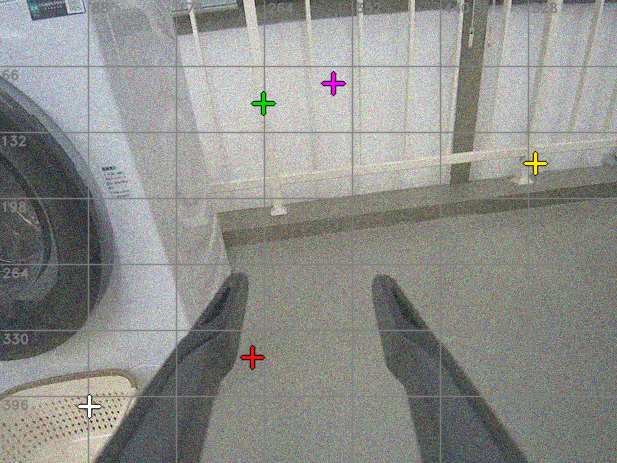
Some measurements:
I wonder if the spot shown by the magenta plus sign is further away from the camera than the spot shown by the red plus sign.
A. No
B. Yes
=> B
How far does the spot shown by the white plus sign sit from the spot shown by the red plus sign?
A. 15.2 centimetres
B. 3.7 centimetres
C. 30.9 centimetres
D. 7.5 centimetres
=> C
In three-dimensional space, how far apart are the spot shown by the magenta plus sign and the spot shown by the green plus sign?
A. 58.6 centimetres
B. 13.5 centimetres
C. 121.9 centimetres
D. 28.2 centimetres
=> D
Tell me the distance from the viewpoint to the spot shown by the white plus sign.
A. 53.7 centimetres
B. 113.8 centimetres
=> A
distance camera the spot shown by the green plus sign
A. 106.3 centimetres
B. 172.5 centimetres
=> A
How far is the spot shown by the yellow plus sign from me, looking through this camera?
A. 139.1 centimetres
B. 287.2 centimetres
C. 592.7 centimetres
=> A
